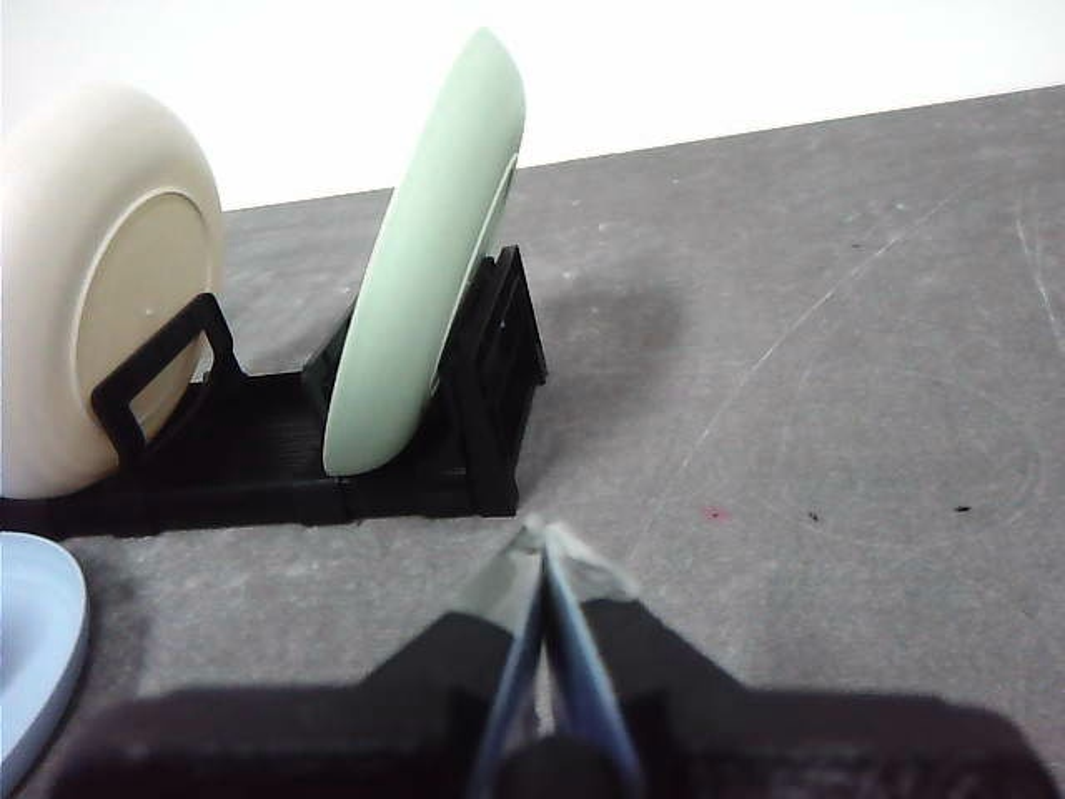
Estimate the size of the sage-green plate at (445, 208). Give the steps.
True span ≈ 17.2 cm
Edge pixels: (345, 473), (505, 52)
Span in pixels = √((505 − 345)² + (473 − 52)²) = 450 px
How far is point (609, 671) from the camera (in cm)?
8.2
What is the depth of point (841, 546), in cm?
27.7
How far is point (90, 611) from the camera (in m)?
0.327
